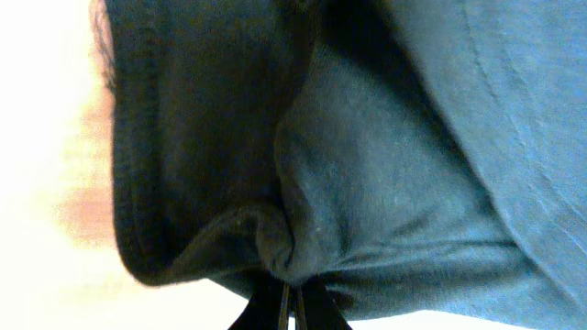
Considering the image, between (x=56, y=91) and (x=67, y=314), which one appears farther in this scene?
(x=67, y=314)

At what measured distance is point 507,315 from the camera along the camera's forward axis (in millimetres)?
122

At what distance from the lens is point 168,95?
87 mm

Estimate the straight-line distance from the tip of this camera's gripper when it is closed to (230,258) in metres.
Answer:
0.020

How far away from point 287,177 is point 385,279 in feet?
0.182

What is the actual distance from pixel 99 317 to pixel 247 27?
4.33 inches

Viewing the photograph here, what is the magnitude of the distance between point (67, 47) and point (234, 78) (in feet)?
0.141

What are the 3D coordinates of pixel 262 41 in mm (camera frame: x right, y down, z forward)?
(-9, -37, 87)

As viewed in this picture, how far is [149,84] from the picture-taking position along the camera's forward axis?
84 mm

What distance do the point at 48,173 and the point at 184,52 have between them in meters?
0.053

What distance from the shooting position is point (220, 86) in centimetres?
8.9

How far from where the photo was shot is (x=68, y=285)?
0.099m

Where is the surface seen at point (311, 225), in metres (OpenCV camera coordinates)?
(0.005, 0.018, 0.093)

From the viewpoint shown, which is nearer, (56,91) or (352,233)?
(56,91)

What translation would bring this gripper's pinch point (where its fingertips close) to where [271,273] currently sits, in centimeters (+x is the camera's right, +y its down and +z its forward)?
(-0.5, -0.5, -1.5)

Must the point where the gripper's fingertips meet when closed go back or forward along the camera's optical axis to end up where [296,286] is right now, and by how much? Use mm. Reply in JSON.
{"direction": "back", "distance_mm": 20}

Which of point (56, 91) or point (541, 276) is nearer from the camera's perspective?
point (56, 91)

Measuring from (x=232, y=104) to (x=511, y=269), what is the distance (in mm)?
123

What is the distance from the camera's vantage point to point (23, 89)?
0.256 feet

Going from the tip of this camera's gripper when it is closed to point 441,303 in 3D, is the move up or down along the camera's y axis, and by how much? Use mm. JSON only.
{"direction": "down", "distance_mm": 20}

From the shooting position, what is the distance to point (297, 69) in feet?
0.300

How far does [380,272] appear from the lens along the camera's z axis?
0.110 m

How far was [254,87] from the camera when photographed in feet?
0.298

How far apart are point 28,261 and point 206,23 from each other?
94 millimetres

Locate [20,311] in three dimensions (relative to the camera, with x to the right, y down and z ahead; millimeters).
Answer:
(-93, 50, 101)
